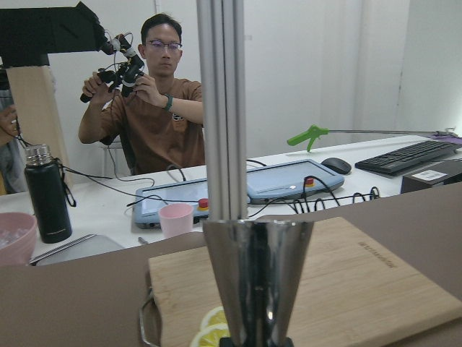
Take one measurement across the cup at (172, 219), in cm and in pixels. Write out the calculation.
Actual size ≈ 6.9 cm
Endpoints: (160, 223), (192, 215)
Apparent size = sqrt((192 - 160)^2 + (223 - 215)^2) = 33 px
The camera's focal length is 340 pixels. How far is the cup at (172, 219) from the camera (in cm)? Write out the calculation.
Depth = focal length * actual size / apparent size = 340 * 6.9 / 33 = 71.1 cm
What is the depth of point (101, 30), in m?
0.994
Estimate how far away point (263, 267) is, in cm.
11.4
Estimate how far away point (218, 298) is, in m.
0.408
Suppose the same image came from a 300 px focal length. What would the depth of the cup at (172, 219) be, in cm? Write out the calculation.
Depth = focal length * actual size / apparent size = 300 * 6.9 / 33 = 62.7 cm
